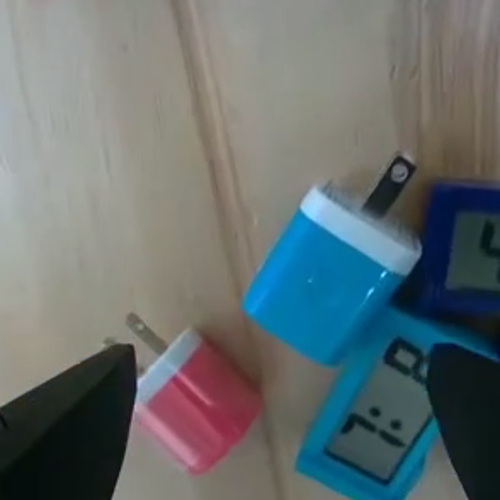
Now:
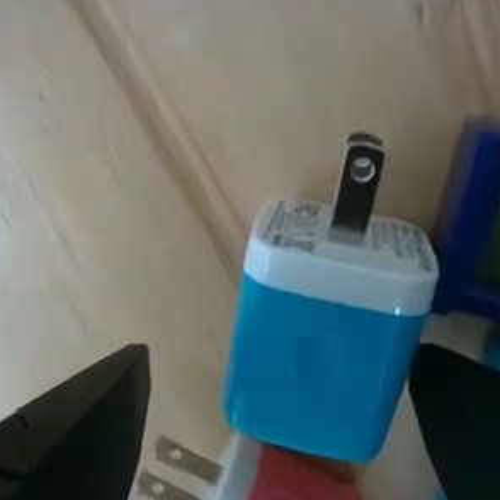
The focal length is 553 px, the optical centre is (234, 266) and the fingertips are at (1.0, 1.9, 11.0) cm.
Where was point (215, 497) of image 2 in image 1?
[157, 361]
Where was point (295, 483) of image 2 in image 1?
[215, 370]
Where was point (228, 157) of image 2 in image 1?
[241, 127]
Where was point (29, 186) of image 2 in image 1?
[94, 106]
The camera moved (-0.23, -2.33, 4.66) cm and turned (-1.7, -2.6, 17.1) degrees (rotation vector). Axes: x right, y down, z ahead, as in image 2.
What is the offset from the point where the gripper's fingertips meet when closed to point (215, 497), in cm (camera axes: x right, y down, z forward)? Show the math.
Same point in image 1: (157, 361)
Lens distortion: small
With the camera's turn undone = (157, 361) rotated by (1.7, 2.6, -17.1) degrees = (211, 359)
Parallax in y = 359 − 497 = -138 px
Pixels from centre = 359 − 266 = 93 px
Depth = (focal length × move down − pixels from centre × move ahead) / parallax = (553 × (-2.33) − 93 × 4.66) / (-138) = (-1288.49 − 433.38) / (-138) = -1721.87 / (-138) = 12.5 cm
Right of the camera = (x − centre x) × depth / focal length = (215 − 234) × 12.5 / 553 = -0.4 cm
Down from the camera = (y − centre y) × depth / focal length = (497 − 266) × 12.5 / 553 = 5.2 cm
Offset = (right, down, depth) − fingertips = (-0.4, 5.2, 12.5) − (1.0, 1.9, 11.0) = (-1.4, 3.3, 1.5) cm
Between the fingers? no
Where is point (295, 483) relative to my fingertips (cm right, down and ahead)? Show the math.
Same point in image 1: (215, 370)
Lens distortion: small
With the camera's turn undone = (215, 370) rotated by (1.7, 2.6, -17.1) degrees = (269, 351)
Parallax in y = 351 − 483 = -132 px
Pixels from centre = 351 − 266 = 85 px
Depth = (focal length × move down − pixels from centre × move ahead) / parallax = (553 × (-2.33) − 85 × 4.66) / (-132) = (-1288.49 − 396.1) / (-132) = -1684.59 / (-132) = 12.8 cm
Right of the camera = (x − centre x) × depth / focal length = (295 − 234) × 12.8 / 553 = 1.4 cm
Down from the camera = (y − centre y) × depth / focal length = (483 − 266) × 12.8 / 553 = 5.0 cm
Offset = (right, down, depth) − fingertips = (1.4, 5.0, 12.8) − (1.0, 1.9, 11.0) = (0.4, 3.1, 1.8) cm
Between the fingers? no
